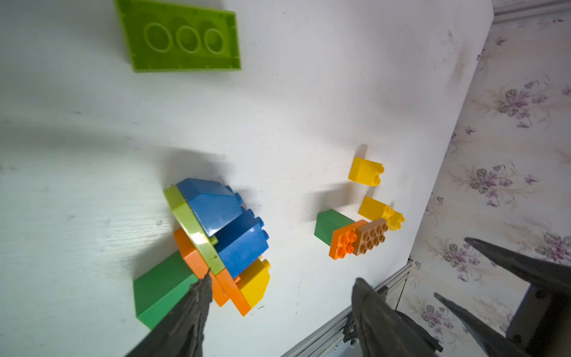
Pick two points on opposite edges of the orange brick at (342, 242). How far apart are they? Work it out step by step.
Physical span ≈ 4.7 cm
Edges: (334, 259), (352, 223)
Span in pixels = √((352 − 334)² + (259 − 223)²) = 40 px
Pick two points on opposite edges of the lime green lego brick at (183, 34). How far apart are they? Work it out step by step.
Physical span ≈ 6.3 cm
Edges: (125, 35), (237, 34)
Span in pixels = √((237 − 125)² + (35 − 34)²) = 112 px
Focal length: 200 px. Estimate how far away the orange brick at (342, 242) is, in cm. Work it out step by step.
Distance from the camera = focal length × physical span / span in pixels = 200 × 4.7 / 40 = 23.5 cm
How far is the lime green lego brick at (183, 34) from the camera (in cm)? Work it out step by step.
Distance from the camera = focal length × physical span / span in pixels = 200 × 6.3 / 112 = 11.2 cm
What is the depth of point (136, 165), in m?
0.13
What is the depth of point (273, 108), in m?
0.18
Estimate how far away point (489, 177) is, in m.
0.59
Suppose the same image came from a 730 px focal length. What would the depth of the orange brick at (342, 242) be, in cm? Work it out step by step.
Distance from the camera = focal length × physical span / span in pixels = 730 × 4.7 / 40 = 85.8 cm
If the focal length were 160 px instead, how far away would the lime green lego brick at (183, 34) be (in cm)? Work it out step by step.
Distance from the camera = focal length × physical span / span in pixels = 160 × 6.3 / 112 = 9.0 cm
